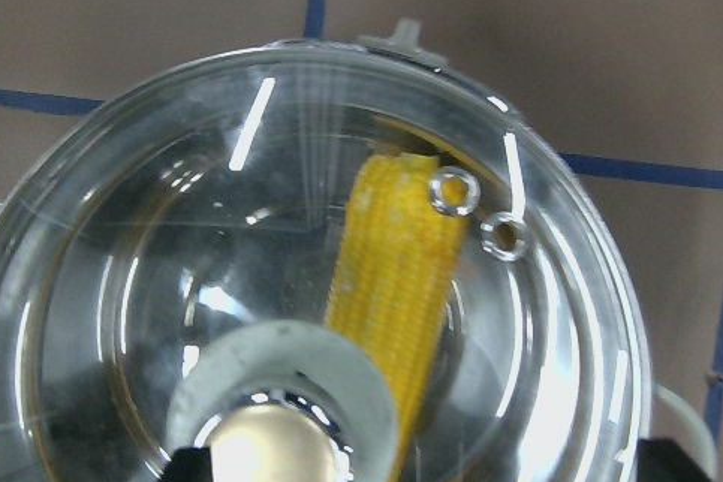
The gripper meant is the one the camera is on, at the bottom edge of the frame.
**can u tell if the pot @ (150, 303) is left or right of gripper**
Left.

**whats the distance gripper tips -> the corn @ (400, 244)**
124 mm.

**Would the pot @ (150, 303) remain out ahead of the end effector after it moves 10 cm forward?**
Yes.

